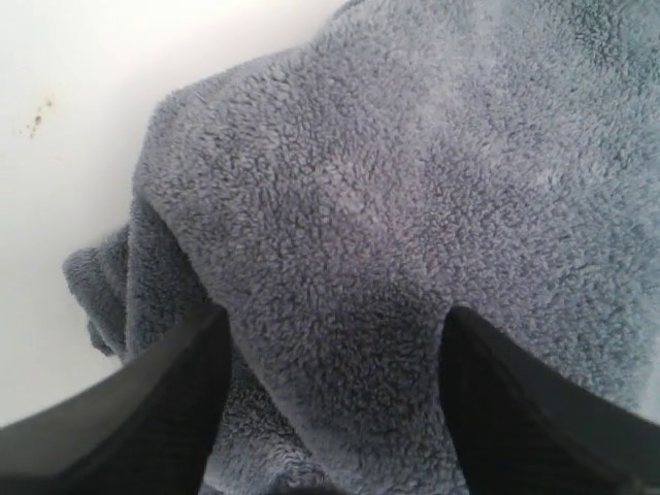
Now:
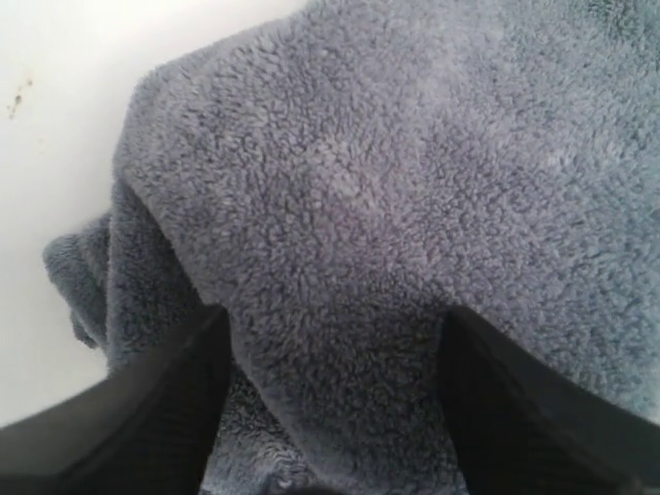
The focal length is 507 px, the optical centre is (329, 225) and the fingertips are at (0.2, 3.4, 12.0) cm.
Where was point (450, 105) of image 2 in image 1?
[446, 128]
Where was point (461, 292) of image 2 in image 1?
[458, 300]
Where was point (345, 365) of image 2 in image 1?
[351, 368]
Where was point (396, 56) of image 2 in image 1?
[397, 84]
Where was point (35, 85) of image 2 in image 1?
[55, 106]
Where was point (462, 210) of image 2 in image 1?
[458, 225]
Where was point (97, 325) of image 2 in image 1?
[114, 334]
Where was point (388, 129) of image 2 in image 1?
[389, 151]
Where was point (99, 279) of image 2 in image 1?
[116, 290]
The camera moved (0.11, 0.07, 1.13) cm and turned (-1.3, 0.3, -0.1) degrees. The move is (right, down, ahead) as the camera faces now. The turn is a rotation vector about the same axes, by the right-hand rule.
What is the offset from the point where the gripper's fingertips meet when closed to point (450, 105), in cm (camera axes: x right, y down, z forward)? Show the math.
Match in image 1: (446, 128)
Lens distortion: small
Without the rotation = (446, 128) rotated by (1.3, -0.3, 0.1) degrees = (444, 116)
Shift in y = 116 − 105 = 11 px
Pixels from centre = 116 − 225 = -109 px
Depth = (focal length × move down − pixels from centre × move ahead) / shift = (507 × 0.07 − (-109) × 1.13) / 11 = (35.49 − (-123.17)) / 11 = 158.66 / 11 = 14.4 cm
Right of the camera = (x − centre x) × depth / focal length = (450 − 329) × 14.4 / 507 = 3.4 cm
Down from the camera = (y − centre y) × depth / focal length = (105 − 225) × 14.4 / 507 = -3.4 cm
Offset = (right, down, depth) − fingertips = (3.4, -3.4, 14.4) − (0.2, 3.4, 12.0) = (3.2, -6.8, 2.4) cm
Is that point where the fingertips would close? no
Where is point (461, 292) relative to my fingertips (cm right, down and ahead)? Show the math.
Match in image 1: (458, 300)
Lens distortion: small
Without the rotation = (458, 300) rotated by (1.3, -0.3, 0.1) degrees = (455, 288)
Shift in x = 455 − 461 = -6 px, too small to triangulate
Estimated depth ≈ 12.8 cm
Right of the camera = (x − centre x) × depth / focal length = (461 − 329) × 12.8 / 507 = 3.3 cm
Down from the camera = (y − centre y) × depth / focal length = (292 − 225) × 12.8 / 507 = 1.7 cm
Offset = (right, down, depth) − fingertips = (3.3, 1.7, 12.8) − (0.2, 3.4, 12.0) = (3.1, -1.7, 0.8) cm
Is that point where the fingertips would close? maybe
